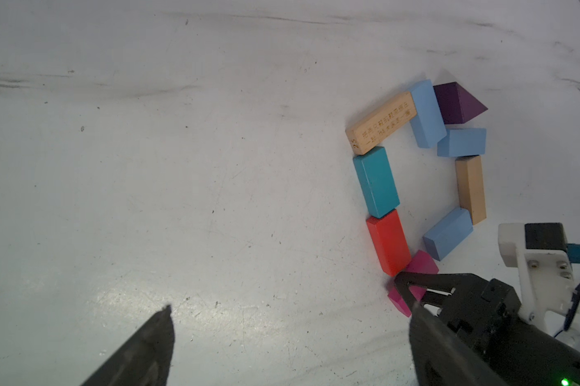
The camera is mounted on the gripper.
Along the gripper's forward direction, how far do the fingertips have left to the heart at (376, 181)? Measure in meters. Roughly 0.167 m.
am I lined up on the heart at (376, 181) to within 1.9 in Nope
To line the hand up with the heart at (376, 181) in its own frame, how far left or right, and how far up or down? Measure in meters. 0.094 m to the right, 0.047 m down.
